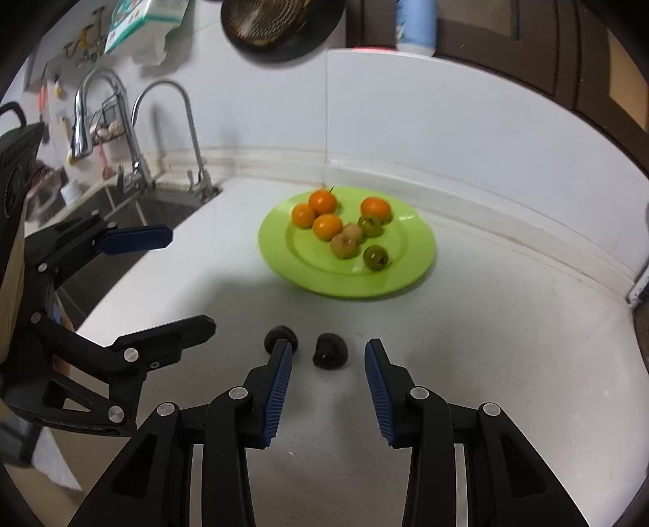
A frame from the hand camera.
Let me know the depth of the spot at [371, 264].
about 0.259 m
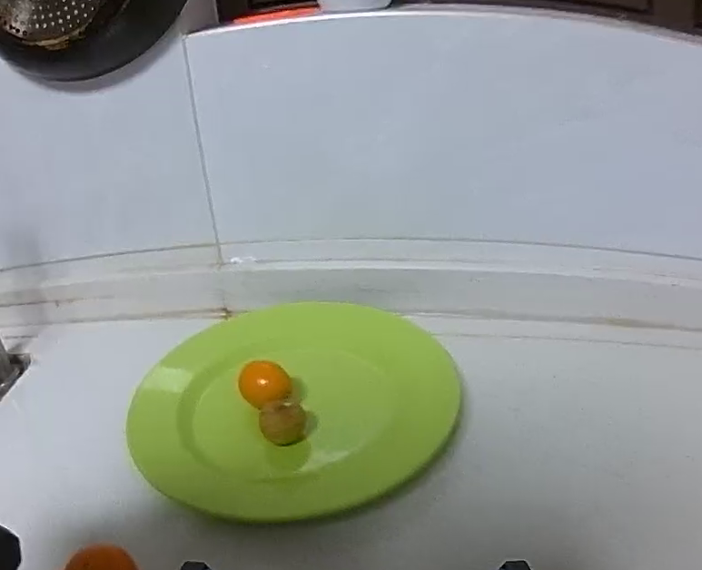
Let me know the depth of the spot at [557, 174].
about 0.406 m
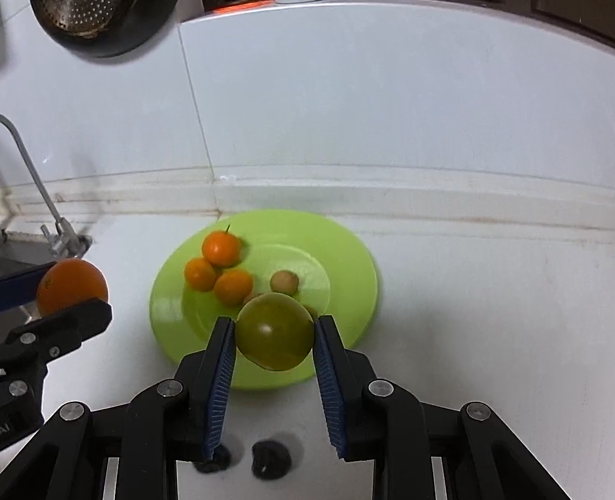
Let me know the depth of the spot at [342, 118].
about 0.333 m
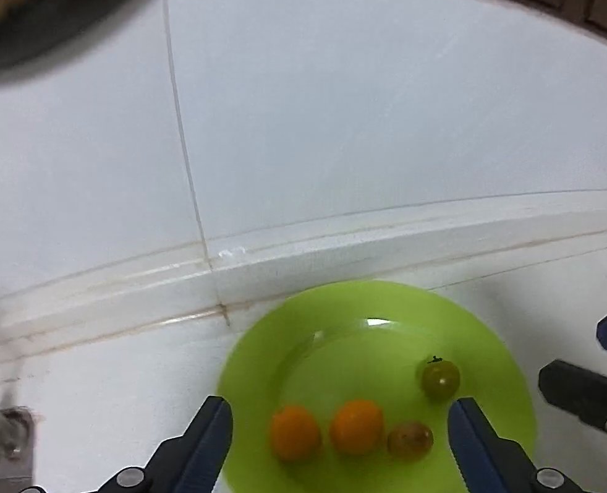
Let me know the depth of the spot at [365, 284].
about 0.301 m
